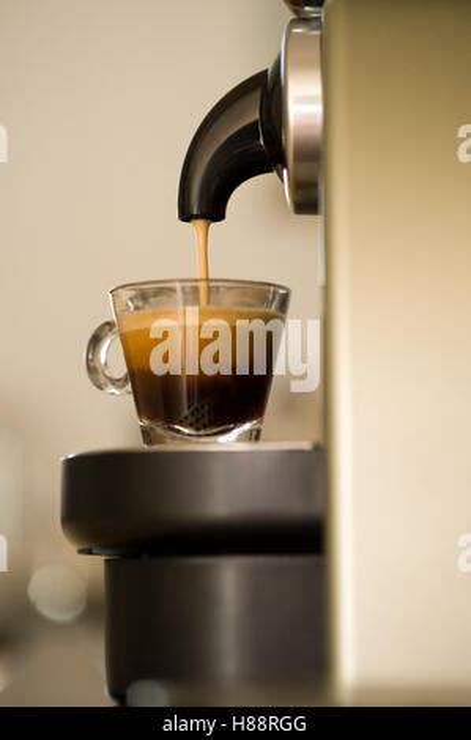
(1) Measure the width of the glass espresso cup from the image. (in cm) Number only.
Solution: 5.8
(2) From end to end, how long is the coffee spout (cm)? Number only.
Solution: 6.0
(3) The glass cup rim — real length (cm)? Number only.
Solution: 6.6
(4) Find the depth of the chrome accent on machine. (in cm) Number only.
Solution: 48.2
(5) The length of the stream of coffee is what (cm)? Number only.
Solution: 3.1
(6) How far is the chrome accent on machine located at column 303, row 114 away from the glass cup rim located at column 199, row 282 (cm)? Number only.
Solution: 9.7
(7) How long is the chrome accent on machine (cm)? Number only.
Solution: 6.1
